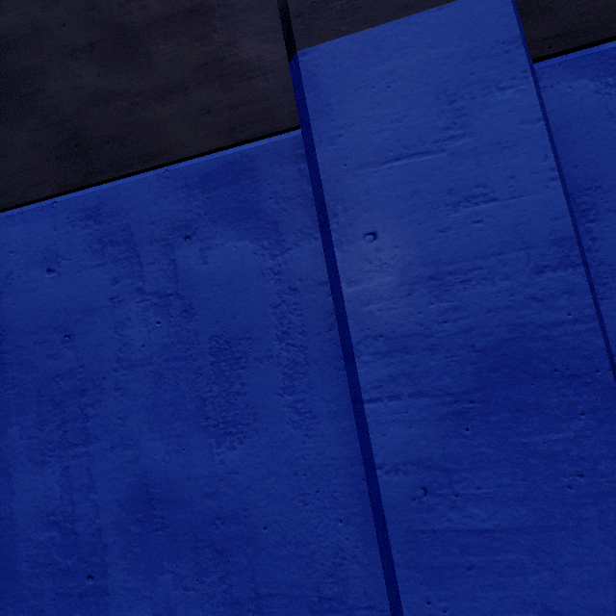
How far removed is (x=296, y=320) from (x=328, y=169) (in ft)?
2.77

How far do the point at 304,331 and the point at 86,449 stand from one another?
1.62 metres

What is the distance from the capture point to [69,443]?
6.60 feet

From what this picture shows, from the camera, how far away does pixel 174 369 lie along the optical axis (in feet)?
6.34

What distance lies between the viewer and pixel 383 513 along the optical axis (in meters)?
1.21

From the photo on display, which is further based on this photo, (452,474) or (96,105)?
(96,105)

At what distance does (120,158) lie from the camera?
2.11 m

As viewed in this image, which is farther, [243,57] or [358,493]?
[243,57]

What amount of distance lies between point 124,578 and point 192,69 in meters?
3.28

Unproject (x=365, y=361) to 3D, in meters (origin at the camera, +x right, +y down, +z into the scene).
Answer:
(0.23, 0.22, 1.26)

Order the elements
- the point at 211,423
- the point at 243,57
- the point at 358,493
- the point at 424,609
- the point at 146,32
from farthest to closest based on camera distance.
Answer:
the point at 146,32 → the point at 243,57 → the point at 211,423 → the point at 358,493 → the point at 424,609

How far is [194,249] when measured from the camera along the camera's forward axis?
1.97 metres

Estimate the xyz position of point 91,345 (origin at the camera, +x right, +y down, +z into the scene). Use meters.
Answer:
(-1.43, 0.25, 2.04)

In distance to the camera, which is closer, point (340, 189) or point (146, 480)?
point (340, 189)

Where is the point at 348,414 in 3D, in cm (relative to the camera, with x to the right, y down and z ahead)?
(23, 60, 174)

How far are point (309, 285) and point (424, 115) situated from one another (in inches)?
38.8

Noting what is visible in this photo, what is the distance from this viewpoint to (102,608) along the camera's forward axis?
189 centimetres

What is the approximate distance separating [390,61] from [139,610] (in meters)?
3.24

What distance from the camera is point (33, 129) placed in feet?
7.37

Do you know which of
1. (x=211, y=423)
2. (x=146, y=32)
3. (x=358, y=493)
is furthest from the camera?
(x=146, y=32)

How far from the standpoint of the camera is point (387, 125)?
1316 mm

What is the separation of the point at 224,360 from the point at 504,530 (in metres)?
1.53

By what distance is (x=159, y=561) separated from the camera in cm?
186
